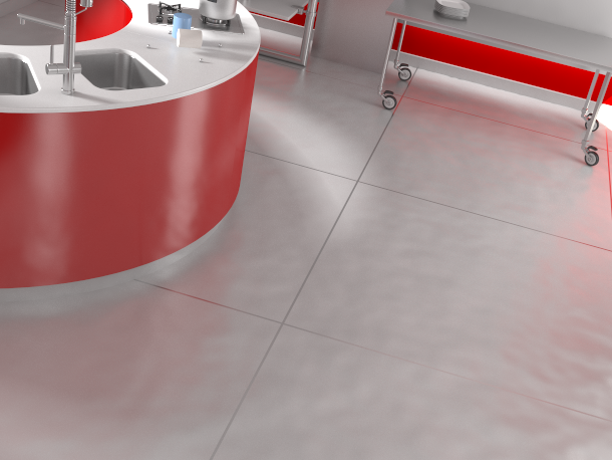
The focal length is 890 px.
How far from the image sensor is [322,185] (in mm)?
5009

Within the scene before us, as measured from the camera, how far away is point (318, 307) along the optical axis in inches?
157

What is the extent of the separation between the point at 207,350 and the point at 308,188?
5.13 ft

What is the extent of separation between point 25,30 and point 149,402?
383 centimetres

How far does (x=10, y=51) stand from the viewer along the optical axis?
3.65 m

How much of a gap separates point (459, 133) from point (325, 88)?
1002 millimetres

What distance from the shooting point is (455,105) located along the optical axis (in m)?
6.41

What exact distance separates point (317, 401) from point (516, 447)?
0.79m

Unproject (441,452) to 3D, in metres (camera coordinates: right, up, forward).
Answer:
(0.51, -0.83, 3.32)

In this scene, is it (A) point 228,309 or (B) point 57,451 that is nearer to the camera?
(B) point 57,451

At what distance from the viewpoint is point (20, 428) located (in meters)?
3.11

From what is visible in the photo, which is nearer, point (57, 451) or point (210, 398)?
point (57, 451)

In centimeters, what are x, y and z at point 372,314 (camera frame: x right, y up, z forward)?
(30, -38, 401)

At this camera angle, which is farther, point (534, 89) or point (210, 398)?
point (534, 89)

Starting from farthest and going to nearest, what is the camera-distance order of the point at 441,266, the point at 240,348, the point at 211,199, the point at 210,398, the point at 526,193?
the point at 526,193 → the point at 441,266 → the point at 211,199 → the point at 240,348 → the point at 210,398

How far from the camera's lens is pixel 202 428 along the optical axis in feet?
10.6

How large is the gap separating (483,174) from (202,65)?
2272mm

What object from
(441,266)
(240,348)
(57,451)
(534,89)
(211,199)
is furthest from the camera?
(534,89)

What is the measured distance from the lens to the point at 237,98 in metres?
4.00

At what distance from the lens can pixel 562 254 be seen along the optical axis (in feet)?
15.7

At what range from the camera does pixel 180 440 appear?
10.4 ft

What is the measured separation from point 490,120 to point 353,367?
315 centimetres

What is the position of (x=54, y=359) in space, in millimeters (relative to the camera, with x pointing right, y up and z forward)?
(-952, -489, 3435)
